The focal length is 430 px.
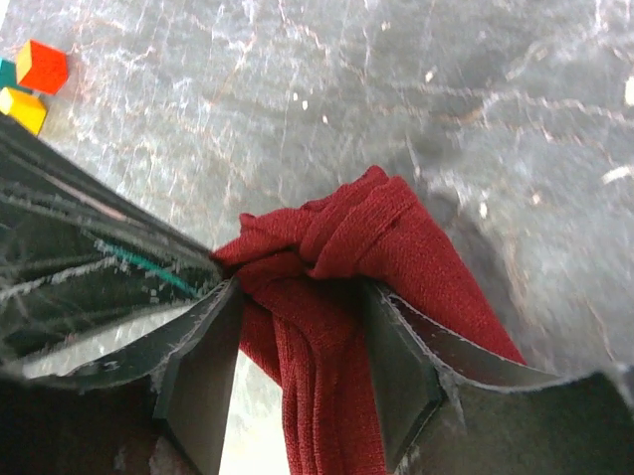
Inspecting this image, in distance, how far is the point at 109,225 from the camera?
115mm

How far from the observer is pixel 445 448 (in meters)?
0.066

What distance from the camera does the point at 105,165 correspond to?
11.00 inches

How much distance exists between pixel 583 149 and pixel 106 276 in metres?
0.144

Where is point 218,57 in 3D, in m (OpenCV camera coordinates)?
(-0.052, -0.094, 0.223)

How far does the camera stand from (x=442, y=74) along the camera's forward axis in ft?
0.503

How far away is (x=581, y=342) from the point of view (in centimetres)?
12.3

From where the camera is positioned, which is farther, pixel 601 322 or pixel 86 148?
pixel 86 148

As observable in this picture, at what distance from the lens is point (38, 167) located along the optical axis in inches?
4.22

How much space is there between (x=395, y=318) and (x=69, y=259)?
8.9 cm

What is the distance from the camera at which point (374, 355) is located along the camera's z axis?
130mm

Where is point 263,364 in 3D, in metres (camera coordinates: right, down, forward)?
(-0.019, 0.046, 0.154)

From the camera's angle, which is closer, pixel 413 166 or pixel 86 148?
pixel 413 166

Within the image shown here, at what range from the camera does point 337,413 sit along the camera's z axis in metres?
0.144

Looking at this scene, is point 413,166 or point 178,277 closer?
point 178,277

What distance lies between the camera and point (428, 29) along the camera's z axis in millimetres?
158

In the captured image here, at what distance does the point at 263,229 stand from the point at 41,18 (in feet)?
1.188

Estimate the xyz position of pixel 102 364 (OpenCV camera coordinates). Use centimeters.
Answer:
(-3.9, 2.3, 7.7)

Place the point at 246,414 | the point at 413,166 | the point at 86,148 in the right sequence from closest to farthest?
the point at 413,166, the point at 246,414, the point at 86,148

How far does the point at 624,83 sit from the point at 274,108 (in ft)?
0.431

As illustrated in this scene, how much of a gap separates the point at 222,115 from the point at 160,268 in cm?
11.4

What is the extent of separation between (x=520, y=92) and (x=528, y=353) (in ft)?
0.267

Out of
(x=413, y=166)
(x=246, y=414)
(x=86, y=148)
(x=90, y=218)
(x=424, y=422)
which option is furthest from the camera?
(x=86, y=148)
